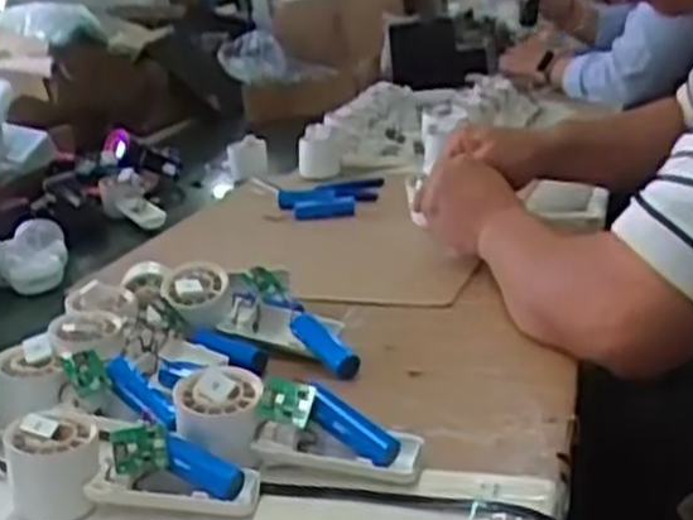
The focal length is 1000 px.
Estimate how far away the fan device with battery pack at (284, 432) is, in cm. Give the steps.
Edge pixels: (173, 401), (421, 454)
Actual span ≈ 16.0 cm
Apparent span = √((421 − 173)² + (454 − 401)²) = 254 px
Distance from the camera = focal length × actual span ÷ apparent span = 1000 × 16.0 ÷ 254 = 63.0 cm
